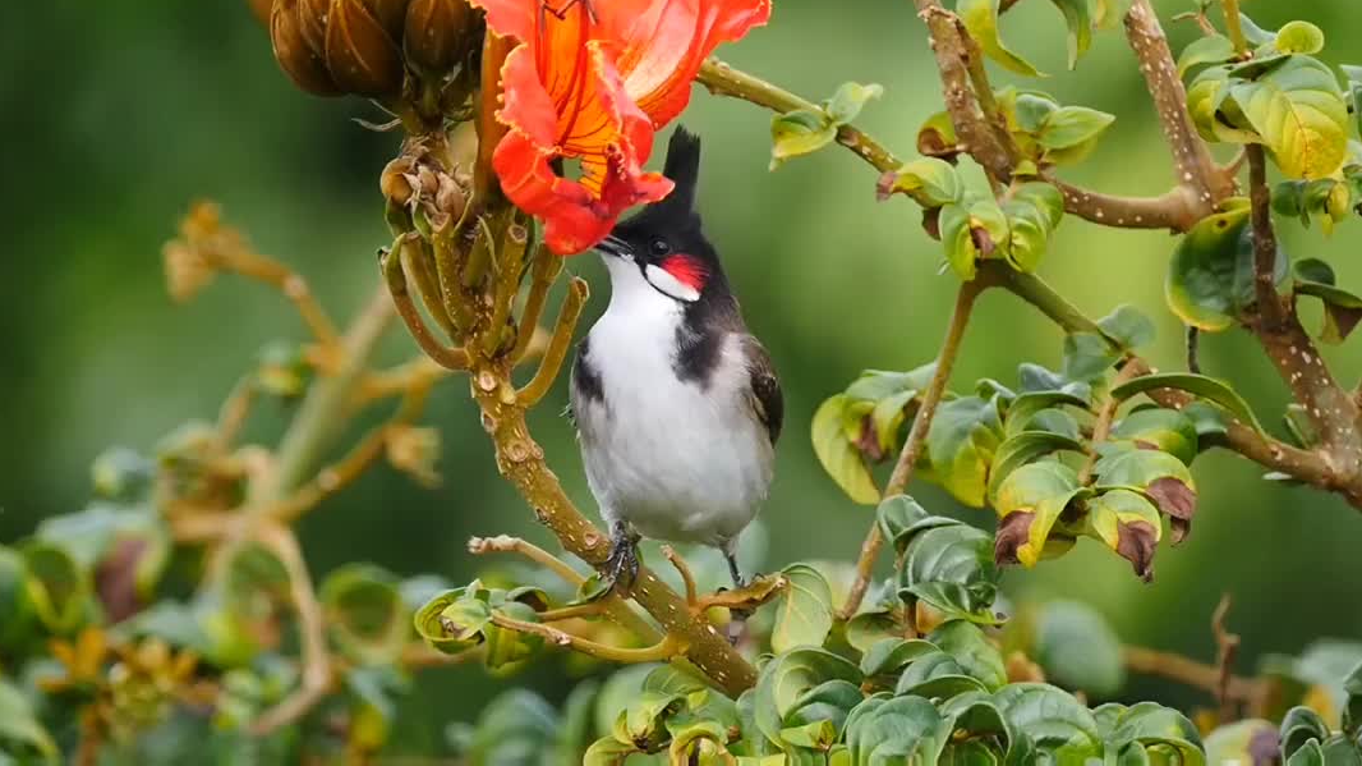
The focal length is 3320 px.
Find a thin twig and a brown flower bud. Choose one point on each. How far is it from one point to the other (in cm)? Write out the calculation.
Thin twig: at (914, 437), depth: about 110.0 cm
Brown flower bud: at (440, 14), depth: about 95.9 cm
Offset in the image plane: about 19.5 cm
Depth offset = 110.0 - 95.9 = 14.1 cm
Distance = sqrt(offset in the image plane^2 + depth offset^2) = sqrt(19.5^2 + 14.1^2) = 24.1 cm
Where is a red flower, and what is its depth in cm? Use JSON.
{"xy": [608, 50], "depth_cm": 94.1}
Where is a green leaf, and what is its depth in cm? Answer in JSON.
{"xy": [1195, 389], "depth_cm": 104.7}
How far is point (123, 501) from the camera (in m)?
1.587
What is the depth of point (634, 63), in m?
0.952
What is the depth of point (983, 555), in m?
1.021
